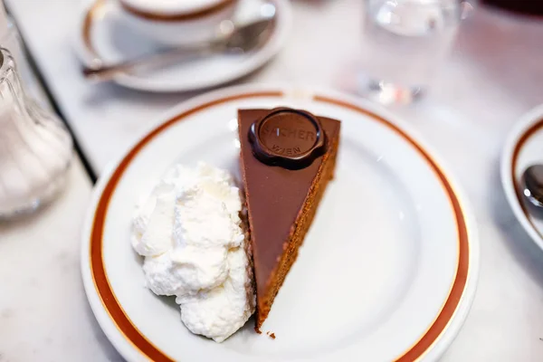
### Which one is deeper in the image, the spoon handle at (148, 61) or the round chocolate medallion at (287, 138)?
The spoon handle is further.

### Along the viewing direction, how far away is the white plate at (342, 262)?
The white plate at (342, 262) sits about 14.0 inches away.

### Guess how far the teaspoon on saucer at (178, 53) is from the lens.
17.4 inches.

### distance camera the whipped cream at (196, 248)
Around 13.0 inches.

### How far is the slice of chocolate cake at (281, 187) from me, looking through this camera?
13.8 inches, roughly.

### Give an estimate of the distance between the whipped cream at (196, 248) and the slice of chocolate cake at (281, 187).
Roughly 2.1 inches in a straight line.

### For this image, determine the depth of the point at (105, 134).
It's about 16.2 inches away.

